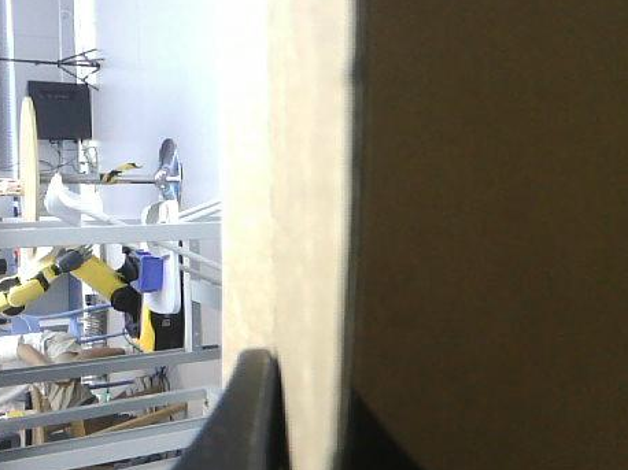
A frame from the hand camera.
the point at [192, 185] depth beyond the point at [377, 403]: 113.4 in
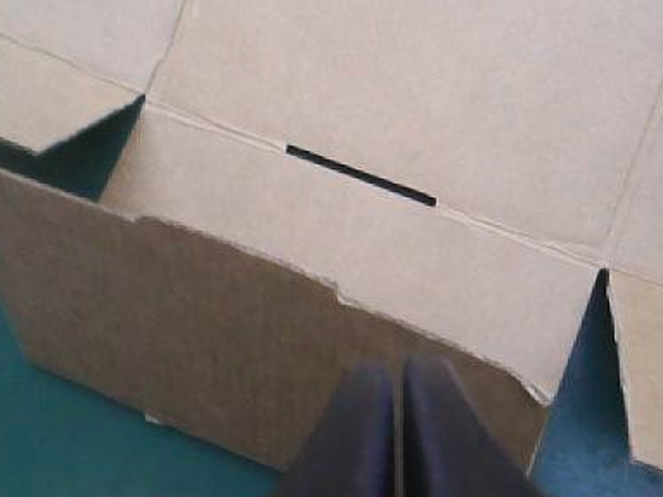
the point at [63, 407] depth beyond the point at [355, 433]: 8.9 in
